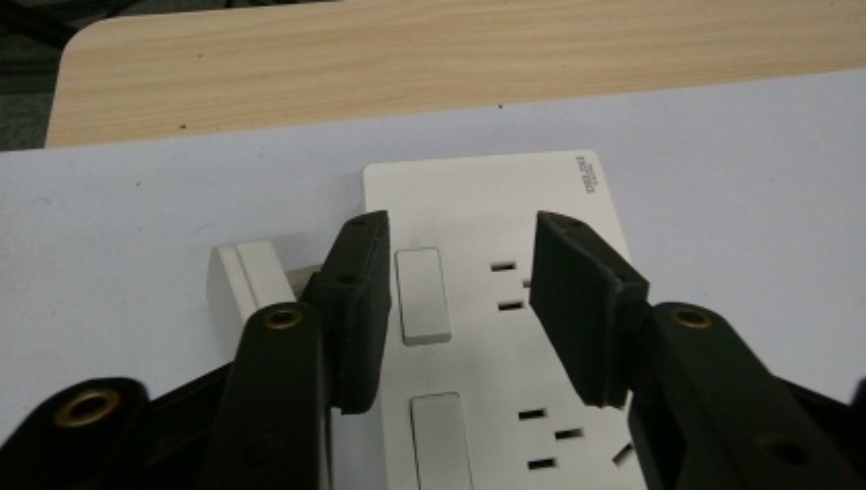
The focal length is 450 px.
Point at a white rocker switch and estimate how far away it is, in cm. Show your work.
Position in the image: (423, 297)
Opposite edges: (418, 250), (427, 343)
Apparent size = sqrt((427 - 418)^2 + (343 - 250)^2) = 93 px
Real size: about 2.9 cm
Depth = focal length * real size / apparent size = 450 * 2.9 / 93 = 14.0 cm
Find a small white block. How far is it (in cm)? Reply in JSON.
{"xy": [246, 280], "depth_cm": 12.1}
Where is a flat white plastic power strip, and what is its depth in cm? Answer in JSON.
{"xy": [491, 337], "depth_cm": 13.0}
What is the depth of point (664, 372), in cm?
6.6
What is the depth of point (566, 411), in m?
0.123
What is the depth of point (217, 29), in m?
0.230
